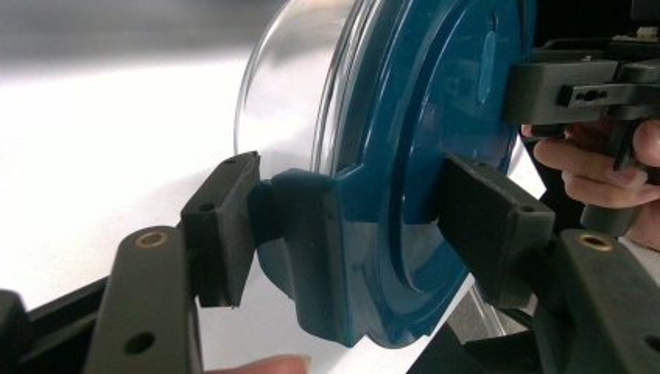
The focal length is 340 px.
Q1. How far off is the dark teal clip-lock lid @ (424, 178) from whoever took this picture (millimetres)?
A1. Around 102 millimetres.

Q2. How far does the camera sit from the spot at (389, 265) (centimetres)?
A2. Around 10.4 centimetres.

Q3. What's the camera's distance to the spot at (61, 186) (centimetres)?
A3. Around 15.2 centimetres.

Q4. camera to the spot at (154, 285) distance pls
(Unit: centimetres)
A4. Around 5.8 centimetres.

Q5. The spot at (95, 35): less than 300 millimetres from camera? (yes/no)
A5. Yes.

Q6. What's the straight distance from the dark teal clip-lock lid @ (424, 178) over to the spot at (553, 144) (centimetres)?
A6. Around 15.7 centimetres.

